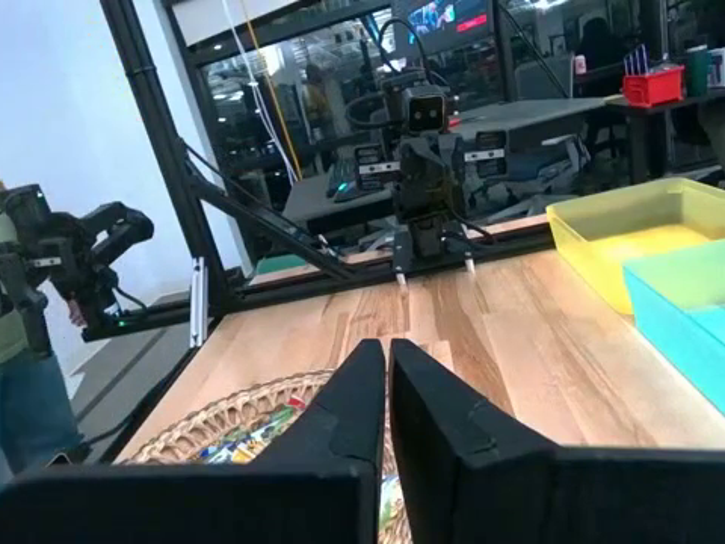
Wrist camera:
What depth would a depth sensor at the camera report for point (x=76, y=79)? Give it in centimetres. Say it as you would aloud.
two hundred eighty-one centimetres
Judging from the image, how far is point (x=414, y=239) from point (x=413, y=286)? Give it in centimetres. Say it as you would aloud.
eight centimetres
what depth is point (x=530, y=377) at
Give it in centimetres. Say it as you would aloud.
forty-six centimetres
What is the depth separation between point (x=613, y=419) and point (x=136, y=234), the farther of the two? Give it in centimetres. Say it as you would aloud.
sixty-three centimetres
Report the depth value at point (x=413, y=286). Give it in centimetres. Say it as you would aloud.
seventy-four centimetres
What distance is point (x=414, y=239) from the camera at? Give it in centimetres. Say it as you would aloud.
seventy-seven centimetres
Point (x=626, y=194) — depth? Give it in centimetres. Say it as you would aloud.
seventy-two centimetres
Now find how far point (x=76, y=79) is from point (x=136, y=234). Give it in centimetres. Say it as you would aloud.
two hundred forty-one centimetres
